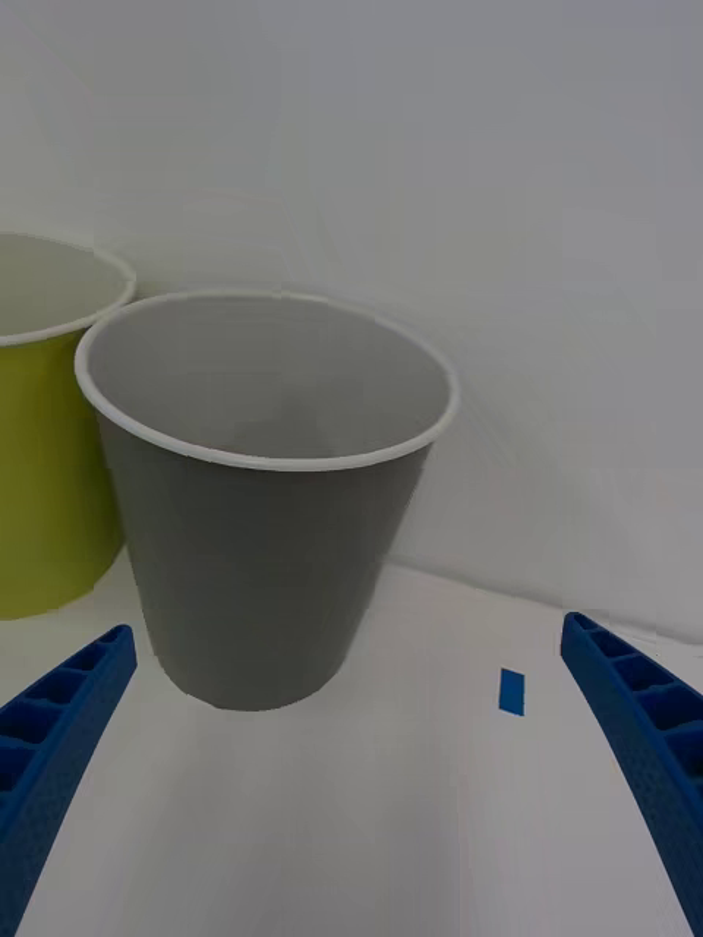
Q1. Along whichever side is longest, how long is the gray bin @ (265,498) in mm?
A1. 258

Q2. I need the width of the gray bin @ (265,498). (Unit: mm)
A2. 176

